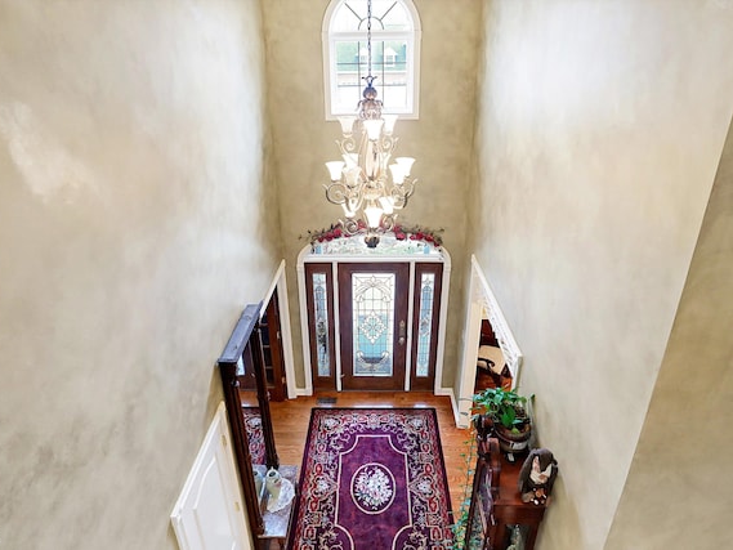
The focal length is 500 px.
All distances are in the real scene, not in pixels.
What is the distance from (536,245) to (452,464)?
3.33 meters

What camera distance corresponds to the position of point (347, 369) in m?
6.67

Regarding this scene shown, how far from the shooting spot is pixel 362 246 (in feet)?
19.8

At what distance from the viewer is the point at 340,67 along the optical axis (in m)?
5.25

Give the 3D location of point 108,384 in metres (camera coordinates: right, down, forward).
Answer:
(-1.08, 0.46, 2.09)

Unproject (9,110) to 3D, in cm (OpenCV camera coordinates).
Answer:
(-111, -51, 156)

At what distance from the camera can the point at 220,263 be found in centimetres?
358

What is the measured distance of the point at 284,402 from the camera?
657 centimetres

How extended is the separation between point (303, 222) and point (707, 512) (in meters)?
4.56

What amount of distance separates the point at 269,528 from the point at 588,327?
3427 mm

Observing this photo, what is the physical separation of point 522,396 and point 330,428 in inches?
123

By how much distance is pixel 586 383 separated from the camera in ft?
8.06

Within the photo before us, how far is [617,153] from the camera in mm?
2110

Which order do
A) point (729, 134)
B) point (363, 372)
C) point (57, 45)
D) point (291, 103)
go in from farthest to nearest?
point (363, 372), point (291, 103), point (57, 45), point (729, 134)

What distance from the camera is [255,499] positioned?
13.8 feet

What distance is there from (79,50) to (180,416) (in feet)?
6.25

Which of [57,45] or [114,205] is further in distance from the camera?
[114,205]

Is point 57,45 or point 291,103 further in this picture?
point 291,103

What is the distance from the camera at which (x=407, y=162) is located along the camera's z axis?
3.42 metres

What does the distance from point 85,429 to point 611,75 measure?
2618mm

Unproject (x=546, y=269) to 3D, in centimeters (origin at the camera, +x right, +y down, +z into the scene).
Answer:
(110, -3, 302)

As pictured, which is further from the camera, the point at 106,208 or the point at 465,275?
the point at 465,275

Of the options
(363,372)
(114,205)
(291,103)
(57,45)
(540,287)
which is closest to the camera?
(57,45)
